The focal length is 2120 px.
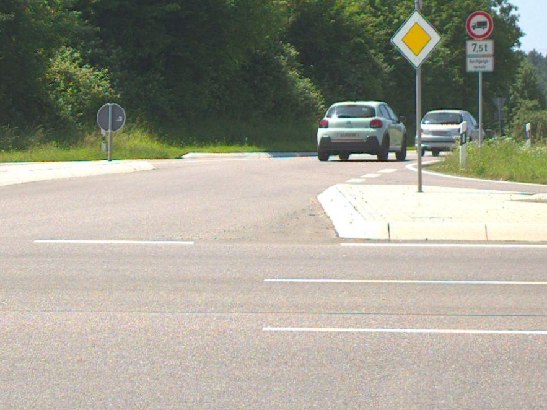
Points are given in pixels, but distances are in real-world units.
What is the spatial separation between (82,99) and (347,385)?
212 feet

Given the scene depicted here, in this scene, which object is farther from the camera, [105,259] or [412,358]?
[105,259]

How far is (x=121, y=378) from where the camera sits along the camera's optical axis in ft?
39.4

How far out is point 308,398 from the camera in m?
11.4

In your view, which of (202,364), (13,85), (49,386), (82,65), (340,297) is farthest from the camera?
(82,65)

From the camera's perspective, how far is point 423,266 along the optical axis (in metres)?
19.2

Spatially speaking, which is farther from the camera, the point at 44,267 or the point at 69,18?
the point at 69,18

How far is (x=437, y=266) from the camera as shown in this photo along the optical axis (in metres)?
19.2

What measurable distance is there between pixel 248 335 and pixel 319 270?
4.65m

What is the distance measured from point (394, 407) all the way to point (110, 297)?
17.9ft

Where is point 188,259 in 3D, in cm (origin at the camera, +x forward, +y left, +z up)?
(1965, 79, -50)

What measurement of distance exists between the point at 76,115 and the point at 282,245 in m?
54.3

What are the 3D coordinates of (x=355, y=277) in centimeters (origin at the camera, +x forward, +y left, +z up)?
(1800, -69, -61)

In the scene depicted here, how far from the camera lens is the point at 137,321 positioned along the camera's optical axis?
1482 centimetres

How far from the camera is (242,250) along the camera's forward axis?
67.6 ft

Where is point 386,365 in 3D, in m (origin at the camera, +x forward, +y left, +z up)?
(12.76, -0.67, -0.95)

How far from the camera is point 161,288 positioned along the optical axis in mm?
17153

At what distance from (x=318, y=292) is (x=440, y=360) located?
12.9 ft

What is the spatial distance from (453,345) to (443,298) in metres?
2.91

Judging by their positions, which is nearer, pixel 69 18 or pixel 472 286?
pixel 472 286

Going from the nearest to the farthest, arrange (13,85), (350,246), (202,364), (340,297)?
(202,364)
(340,297)
(350,246)
(13,85)

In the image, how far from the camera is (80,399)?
36.7ft

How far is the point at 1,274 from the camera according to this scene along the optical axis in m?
18.1
